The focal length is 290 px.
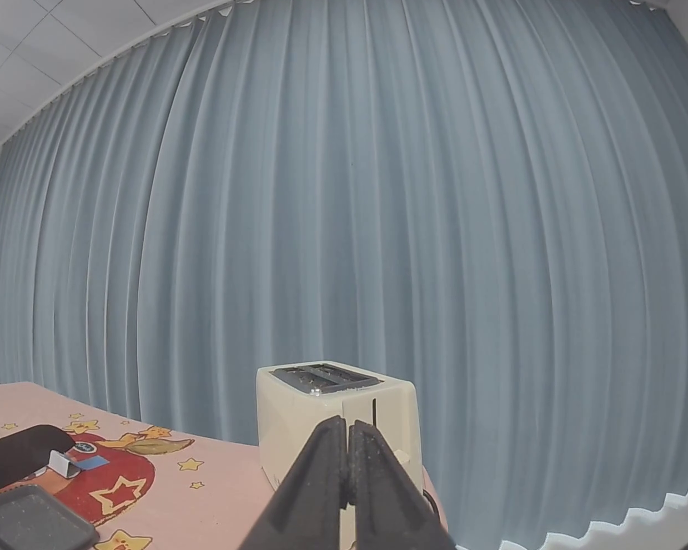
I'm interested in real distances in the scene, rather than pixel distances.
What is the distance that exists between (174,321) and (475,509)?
53.61 inches

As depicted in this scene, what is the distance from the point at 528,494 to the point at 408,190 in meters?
1.207

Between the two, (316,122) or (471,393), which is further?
(316,122)

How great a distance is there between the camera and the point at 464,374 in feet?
2.896

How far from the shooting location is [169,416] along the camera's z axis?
103.6 centimetres

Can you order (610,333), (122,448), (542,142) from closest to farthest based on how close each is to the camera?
(122,448), (610,333), (542,142)

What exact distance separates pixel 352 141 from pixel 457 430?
1126 millimetres

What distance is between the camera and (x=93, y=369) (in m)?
1.150

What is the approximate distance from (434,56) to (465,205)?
705 mm

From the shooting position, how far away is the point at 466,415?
869 mm

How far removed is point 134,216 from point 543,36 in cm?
212.4

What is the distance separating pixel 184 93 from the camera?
4.003 feet

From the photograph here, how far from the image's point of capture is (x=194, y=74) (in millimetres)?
1242

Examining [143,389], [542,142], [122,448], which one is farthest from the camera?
[143,389]

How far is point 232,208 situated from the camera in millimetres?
1073

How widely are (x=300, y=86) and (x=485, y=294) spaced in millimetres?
1154

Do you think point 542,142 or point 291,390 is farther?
point 542,142

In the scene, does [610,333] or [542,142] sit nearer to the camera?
[610,333]

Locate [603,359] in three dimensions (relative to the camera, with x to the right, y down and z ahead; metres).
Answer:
(0.904, 0.298, 0.765)

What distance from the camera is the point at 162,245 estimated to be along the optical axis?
1124 mm

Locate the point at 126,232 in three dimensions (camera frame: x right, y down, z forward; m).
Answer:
(-1.034, -0.203, 1.170)

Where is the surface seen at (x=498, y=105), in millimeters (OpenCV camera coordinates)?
(612, -675, 956)

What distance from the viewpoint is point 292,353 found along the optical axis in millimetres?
973
